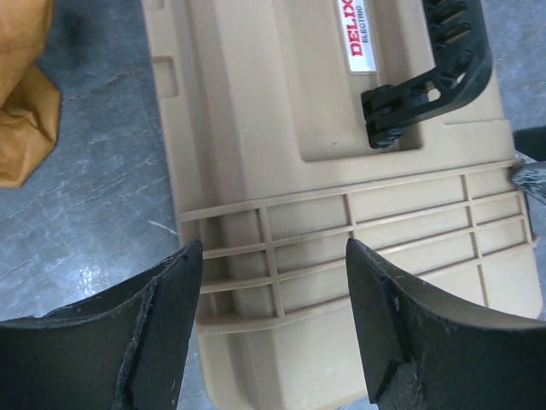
Prompt: Report the depth value at pixel (212, 313). In millimeters, please. Tell me briefly.
Response: Maybe 160 millimeters.

Prompt: Next: pixel (471, 87) or pixel (374, 70), which is closer to the camera? Tell me briefly.
Response: Pixel (471, 87) is closer.

Prompt: Is pixel (511, 245) more remote from the camera than pixel (122, 71)?
Response: nope

Prompt: Distance of pixel (122, 71) relative to pixel (257, 63) (millimeters)? Tell me briefly.
Response: Approximately 248 millimeters.

Prompt: distance pixel (374, 70) and pixel (12, 96)
In millimeters, please. Tell me briefly.
Response: My estimate is 305 millimeters.

Prompt: How far is pixel (12, 96) from where the picture was taken (millimeters)? Tell me briefly.
Response: I'd say 291 millimeters.

Prompt: How far into the scene is pixel (257, 63), counting from the camera (millimeters)? Tell me briefly.
Response: The depth is 163 millimeters.

Prompt: Taking depth into account, what's the distance between pixel (511, 245) and pixel (212, 313) (millimeters)? Tell me briefly.
Response: Roughly 190 millimeters in a straight line.

